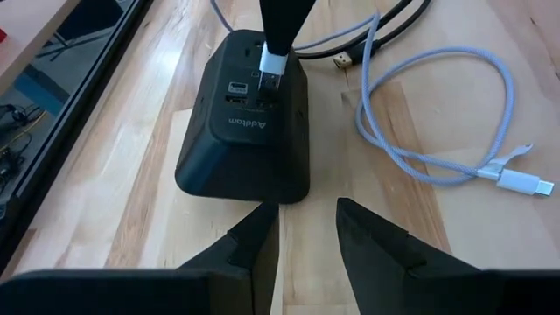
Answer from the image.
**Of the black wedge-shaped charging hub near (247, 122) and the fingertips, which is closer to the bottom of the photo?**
The fingertips are closer to the bottom edge than the black wedge-shaped charging hub near (247, 122).

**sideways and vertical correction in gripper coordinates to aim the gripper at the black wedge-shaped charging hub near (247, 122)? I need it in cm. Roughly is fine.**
You'd move 3 centimeters left and 2 centimeters up.

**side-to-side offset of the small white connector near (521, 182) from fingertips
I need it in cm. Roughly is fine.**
Just about 12 centimeters right.

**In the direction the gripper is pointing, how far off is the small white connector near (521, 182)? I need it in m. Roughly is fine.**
Close to 0.04 meters.

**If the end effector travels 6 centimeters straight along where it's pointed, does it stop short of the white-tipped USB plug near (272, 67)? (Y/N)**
Y

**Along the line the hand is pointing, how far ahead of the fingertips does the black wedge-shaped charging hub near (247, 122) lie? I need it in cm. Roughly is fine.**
About 6 centimeters, forward only.

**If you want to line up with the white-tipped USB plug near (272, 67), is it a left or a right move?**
Left for the white-tipped USB plug near (272, 67).

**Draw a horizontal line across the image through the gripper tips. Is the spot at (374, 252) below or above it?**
In the image, the spot at (374, 252) is below the gripper tips.

